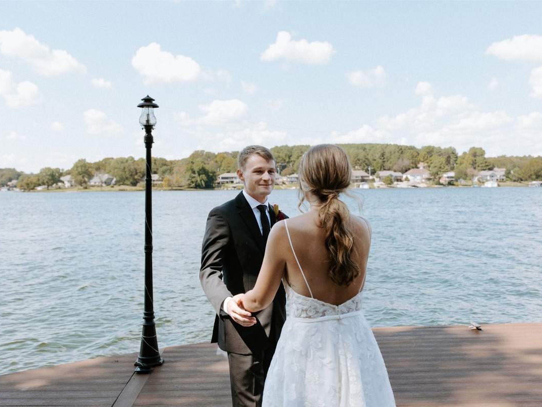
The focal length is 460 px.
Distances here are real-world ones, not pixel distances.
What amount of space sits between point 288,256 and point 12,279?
51.6ft

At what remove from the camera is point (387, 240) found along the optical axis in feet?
80.1

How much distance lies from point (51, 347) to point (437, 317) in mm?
7602

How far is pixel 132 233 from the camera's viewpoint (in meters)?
29.6

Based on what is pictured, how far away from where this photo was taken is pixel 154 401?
11.8 ft

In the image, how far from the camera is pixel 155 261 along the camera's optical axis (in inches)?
692

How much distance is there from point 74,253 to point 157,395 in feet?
62.0

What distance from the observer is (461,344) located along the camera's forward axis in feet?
15.6

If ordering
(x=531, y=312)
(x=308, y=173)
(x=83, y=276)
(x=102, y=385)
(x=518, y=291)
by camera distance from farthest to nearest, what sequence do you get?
(x=83, y=276) → (x=518, y=291) → (x=531, y=312) → (x=102, y=385) → (x=308, y=173)

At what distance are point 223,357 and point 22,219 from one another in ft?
141

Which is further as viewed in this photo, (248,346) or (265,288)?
(248,346)

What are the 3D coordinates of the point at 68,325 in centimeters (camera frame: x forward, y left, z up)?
(964, 416, -252)

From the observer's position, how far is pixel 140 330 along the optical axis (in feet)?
29.9

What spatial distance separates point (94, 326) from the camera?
31.5ft

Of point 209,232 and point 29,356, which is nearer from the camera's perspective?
point 209,232

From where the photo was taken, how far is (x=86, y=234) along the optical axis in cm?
2923

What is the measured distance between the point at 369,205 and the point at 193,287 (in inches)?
1883

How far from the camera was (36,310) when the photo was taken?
35.9ft

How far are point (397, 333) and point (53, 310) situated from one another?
28.7ft

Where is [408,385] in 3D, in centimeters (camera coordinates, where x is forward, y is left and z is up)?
(380, -114, -150)

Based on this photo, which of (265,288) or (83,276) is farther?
(83,276)

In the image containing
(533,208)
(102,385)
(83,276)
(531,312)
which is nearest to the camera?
(102,385)

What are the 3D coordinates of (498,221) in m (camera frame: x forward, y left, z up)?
(34.53, -17.21, -1.35)
